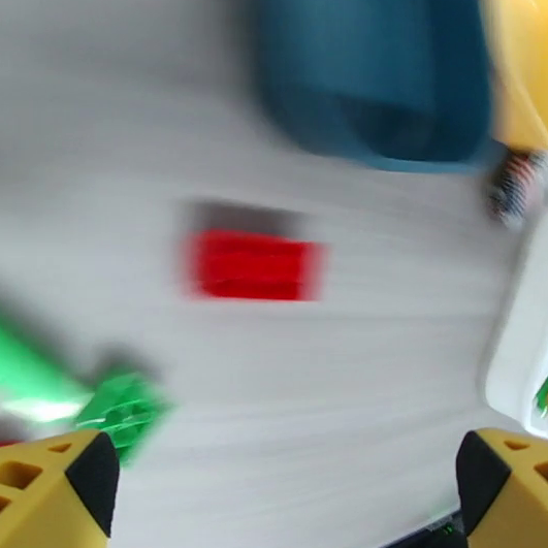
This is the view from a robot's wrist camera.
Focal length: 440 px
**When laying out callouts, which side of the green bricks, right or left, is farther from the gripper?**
left

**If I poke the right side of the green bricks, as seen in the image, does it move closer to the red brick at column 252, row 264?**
no

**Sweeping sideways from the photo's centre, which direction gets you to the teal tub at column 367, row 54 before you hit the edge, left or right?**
right

